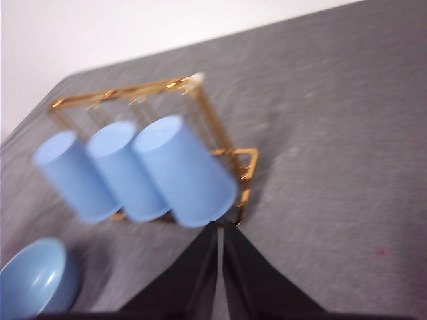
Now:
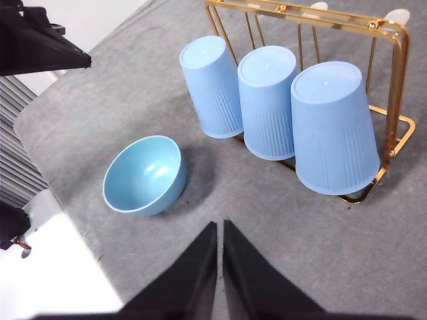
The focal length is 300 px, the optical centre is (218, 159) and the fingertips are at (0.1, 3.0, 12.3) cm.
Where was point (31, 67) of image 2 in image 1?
out of view
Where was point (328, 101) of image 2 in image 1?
[164, 143]
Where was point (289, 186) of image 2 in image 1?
[180, 237]
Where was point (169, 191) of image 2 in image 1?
[57, 293]
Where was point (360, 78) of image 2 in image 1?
[181, 121]
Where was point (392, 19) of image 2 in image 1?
[188, 77]
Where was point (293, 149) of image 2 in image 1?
[168, 200]
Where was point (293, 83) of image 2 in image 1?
[136, 141]
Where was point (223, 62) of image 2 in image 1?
[77, 150]
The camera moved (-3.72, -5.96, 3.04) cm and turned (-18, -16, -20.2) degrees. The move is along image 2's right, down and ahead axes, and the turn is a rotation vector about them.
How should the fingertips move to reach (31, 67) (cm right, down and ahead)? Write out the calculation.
In image 1: out of view, so can't triangulate
Depth ≈ 26.4 cm
Right of the camera = (x - centre x) · depth / focal length = (31 - 218) · 26.4 / 300 = -16.5 cm
Down from the camera = (y - centre y) · depth / focal length = (67 - 159) · 26.4 / 300 = -8.1 cm
Offset = (right, down, depth) - fingertips = (-16.5, -8.1, 26.4) - (0.1, 3.0, 12.3) = (-16.6, -11.1, 14.1) cm
If I closed now, would that point be between the fingertips? no
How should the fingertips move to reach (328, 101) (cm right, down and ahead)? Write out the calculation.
In image 1: (164, 143)
Lens distortion: small
Without the rotation = (164, 143) rotated by (18, 16, 20.2) degrees = (274, 41)
Parallax in y = 41 - 101 = -60 px
Pixels from centre = 41 - 159 = -118 px
Depth = (focal length · move down - pixels from centre · move ahead) / parallax = (300 · (-5.96) - (-118) · 3.04) / (-60) = (-1788 - (-358.72)) / (-60) = -1429.28 / (-60) = 23.8 cm
Right of the camera = (x - centre x) · depth / focal length = (328 - 218) · 23.8 / 300 = 8.7 cm
Down from the camera = (y - centre y) · depth / focal length = (101 - 159) · 23.8 / 300 = -4.6 cm
Offset = (right, down, depth) - fingertips = (8.7, -4.6, 23.8) - (0.1, 3.0, 12.3) = (8.6, -7.6, 11.5) cm
If I closed now, would that point be between the fingertips? no
